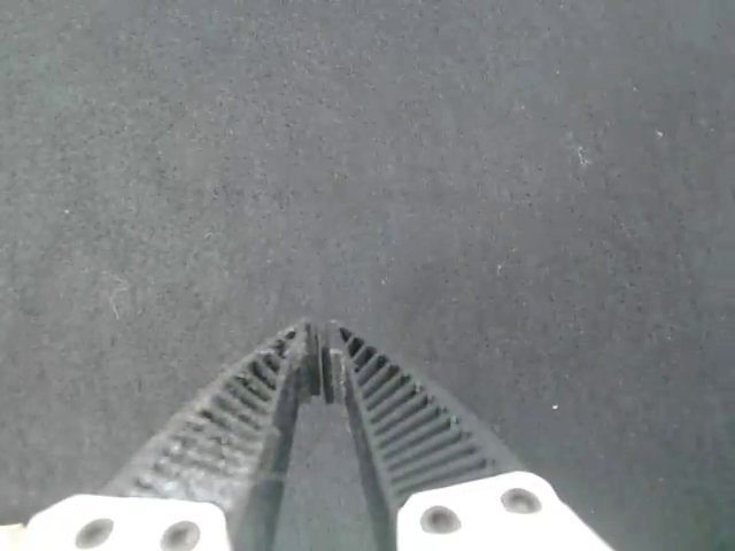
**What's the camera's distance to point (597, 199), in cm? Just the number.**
18.2

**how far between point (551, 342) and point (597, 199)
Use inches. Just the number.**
2.1

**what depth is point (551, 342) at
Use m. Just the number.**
0.173

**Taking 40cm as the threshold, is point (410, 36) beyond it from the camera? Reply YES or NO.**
NO

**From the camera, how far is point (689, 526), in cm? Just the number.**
16.1

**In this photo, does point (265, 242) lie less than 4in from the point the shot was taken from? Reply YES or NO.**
NO

